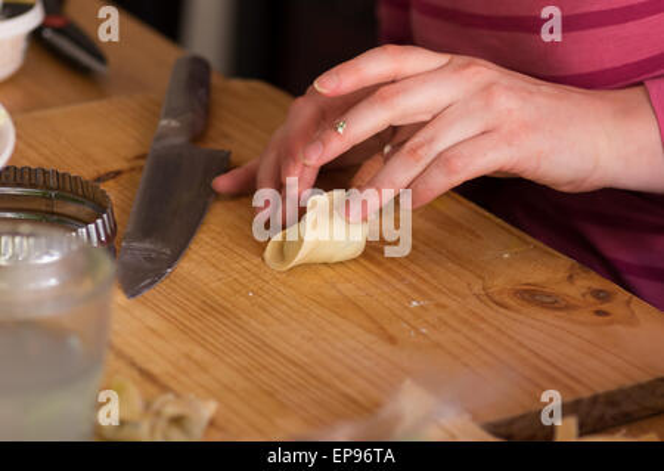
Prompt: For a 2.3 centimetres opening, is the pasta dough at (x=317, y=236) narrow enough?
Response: no

